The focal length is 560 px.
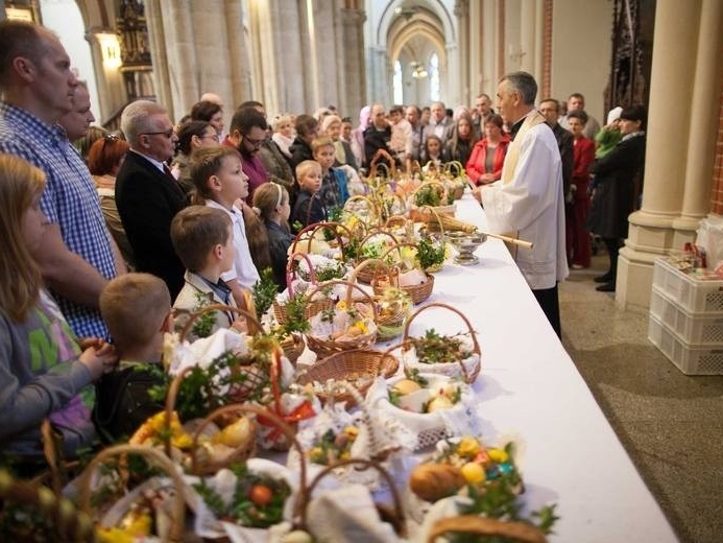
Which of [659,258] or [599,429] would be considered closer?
[599,429]

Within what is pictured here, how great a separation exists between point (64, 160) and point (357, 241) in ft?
5.16

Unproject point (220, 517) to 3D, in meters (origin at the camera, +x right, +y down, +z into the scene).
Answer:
(-0.32, 0.55, 1.26)

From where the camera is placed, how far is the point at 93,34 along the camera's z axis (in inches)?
675

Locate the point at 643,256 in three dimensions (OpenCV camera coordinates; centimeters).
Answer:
(260, -14, 505)

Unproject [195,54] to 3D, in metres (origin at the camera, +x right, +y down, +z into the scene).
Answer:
(-2.29, -2.99, 7.73)

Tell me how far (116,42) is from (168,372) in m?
18.7

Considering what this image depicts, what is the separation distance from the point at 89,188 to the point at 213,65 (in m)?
6.07

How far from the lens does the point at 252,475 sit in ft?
4.28

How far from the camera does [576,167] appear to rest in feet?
22.3

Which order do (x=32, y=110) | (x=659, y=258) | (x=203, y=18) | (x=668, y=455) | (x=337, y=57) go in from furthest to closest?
1. (x=337, y=57)
2. (x=203, y=18)
3. (x=659, y=258)
4. (x=668, y=455)
5. (x=32, y=110)

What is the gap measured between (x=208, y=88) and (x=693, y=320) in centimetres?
669

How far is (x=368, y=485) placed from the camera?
55.2 inches

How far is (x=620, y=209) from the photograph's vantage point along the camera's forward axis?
6.05 metres

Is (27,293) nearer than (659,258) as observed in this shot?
Yes

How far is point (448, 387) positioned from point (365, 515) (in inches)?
23.4

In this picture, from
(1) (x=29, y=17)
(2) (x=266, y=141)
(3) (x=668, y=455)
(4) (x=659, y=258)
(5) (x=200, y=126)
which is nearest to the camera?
(3) (x=668, y=455)

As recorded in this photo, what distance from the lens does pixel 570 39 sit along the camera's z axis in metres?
9.63

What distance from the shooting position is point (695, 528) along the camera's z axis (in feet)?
8.20

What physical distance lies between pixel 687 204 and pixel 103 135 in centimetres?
461

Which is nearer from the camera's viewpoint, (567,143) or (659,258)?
(659,258)

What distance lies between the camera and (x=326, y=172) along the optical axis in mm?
5315

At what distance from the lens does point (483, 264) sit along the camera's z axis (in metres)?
3.58
